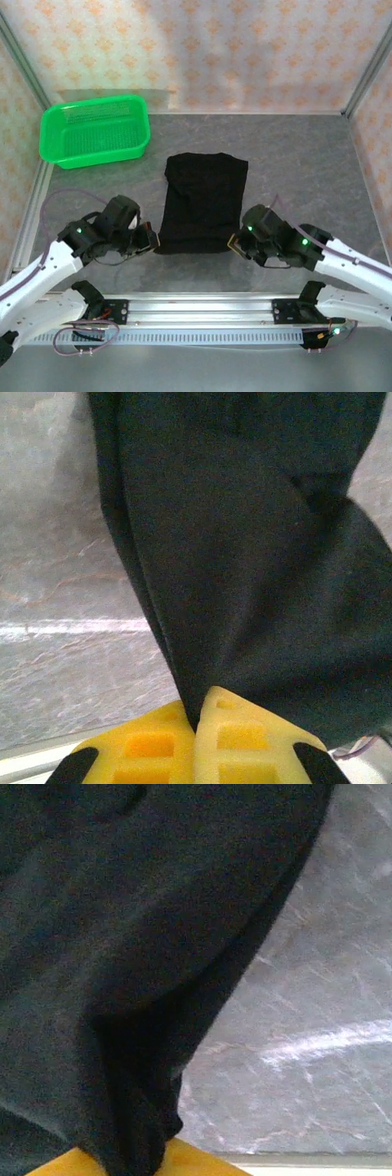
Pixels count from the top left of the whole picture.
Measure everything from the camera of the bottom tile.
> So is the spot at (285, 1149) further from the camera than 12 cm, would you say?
Yes.
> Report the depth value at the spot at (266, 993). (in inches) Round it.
9 in.
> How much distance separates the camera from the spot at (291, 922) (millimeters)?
199 mm.
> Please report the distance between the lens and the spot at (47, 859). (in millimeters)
245 mm.
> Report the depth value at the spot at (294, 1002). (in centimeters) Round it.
21 cm.
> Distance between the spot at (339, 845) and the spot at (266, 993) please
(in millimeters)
73 mm.
